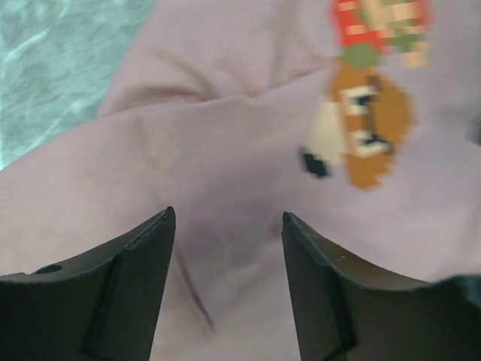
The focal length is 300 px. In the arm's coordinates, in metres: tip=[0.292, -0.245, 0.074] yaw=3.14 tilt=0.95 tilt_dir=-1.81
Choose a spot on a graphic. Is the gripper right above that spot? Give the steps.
Graphic: pixel (366, 116)
Spot straight below the gripper: (205, 210)
Gap right in the image ~ 0.130 m
Gap up in the image ~ 0.075 m
Image right, in the arm's axes = (cos(yaw), sin(yaw)) = (cos(3.14), sin(3.14)) = (-1.000, 0.002)
Image up, in the arm's axes = (-sin(yaw), cos(yaw)) = (-0.002, -1.000)
Move = gap right * image right + gap up * image up = 0.130 * (-1.000, 0.002) + 0.075 * (-0.002, -1.000) = (-0.130, -0.075) m
Goal = tip + move = (0.292, -0.245) + (-0.130, -0.075) = (0.162, -0.320) m
Length of the move = sqrt((-0.130)**2 + (-0.075)**2) = 0.150 m
Lined up (within 0.02 m)? 0.150 >= 0.02, so no
